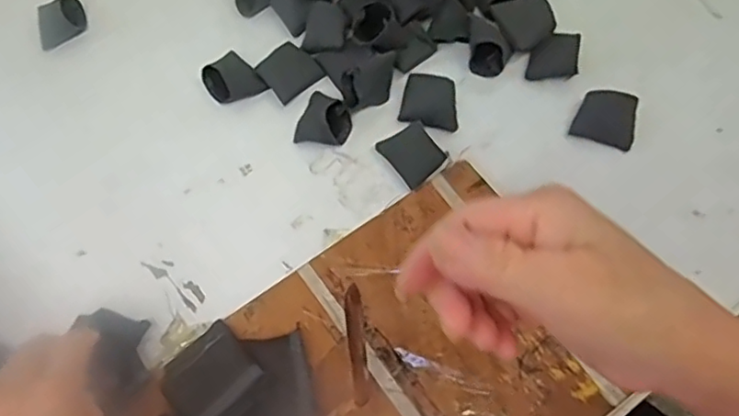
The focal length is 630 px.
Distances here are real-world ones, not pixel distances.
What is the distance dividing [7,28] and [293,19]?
23.3 cm

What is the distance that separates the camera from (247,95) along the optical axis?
18.22 inches

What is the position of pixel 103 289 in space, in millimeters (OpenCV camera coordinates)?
(-176, 54, 402)

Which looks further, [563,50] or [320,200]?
[563,50]

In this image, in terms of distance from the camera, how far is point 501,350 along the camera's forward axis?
275 millimetres

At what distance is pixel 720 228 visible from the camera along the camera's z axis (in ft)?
1.440

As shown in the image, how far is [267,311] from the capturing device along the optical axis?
1.285ft

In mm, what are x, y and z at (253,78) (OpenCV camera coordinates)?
(-87, -97, 464)

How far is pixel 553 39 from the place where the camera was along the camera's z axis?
1.563 feet

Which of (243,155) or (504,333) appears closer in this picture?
(504,333)

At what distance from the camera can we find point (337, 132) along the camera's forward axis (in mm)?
446

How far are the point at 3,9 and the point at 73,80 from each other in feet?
0.314

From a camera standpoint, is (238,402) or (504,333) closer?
(504,333)

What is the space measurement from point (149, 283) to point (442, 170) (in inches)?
8.34

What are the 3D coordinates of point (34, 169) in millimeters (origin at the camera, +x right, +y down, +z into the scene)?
(-248, -29, 446)

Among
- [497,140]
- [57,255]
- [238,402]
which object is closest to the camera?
[238,402]

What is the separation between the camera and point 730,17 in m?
0.506

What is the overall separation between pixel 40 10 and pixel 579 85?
0.419m

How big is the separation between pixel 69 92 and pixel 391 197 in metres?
0.264

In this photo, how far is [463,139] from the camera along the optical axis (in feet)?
1.497

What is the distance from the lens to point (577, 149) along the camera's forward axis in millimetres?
455

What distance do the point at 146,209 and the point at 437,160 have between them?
0.206m

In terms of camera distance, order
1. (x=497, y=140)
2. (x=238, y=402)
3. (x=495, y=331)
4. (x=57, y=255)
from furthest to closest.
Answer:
(x=497, y=140), (x=57, y=255), (x=238, y=402), (x=495, y=331)
